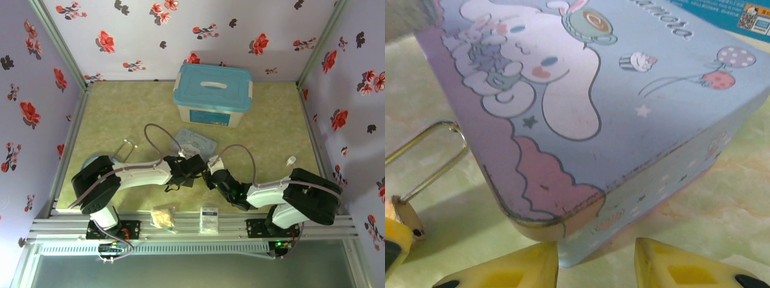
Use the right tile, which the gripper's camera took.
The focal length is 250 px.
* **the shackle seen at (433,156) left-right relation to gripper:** left
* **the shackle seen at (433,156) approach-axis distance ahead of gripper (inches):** 3.5
